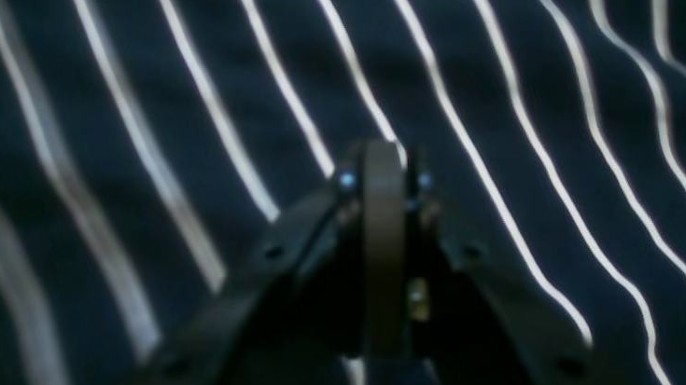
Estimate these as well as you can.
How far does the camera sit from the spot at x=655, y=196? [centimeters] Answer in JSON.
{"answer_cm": 19.4}
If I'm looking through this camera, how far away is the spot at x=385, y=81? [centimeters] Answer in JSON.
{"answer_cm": 18.8}
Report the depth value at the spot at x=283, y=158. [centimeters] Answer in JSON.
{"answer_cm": 17.8}
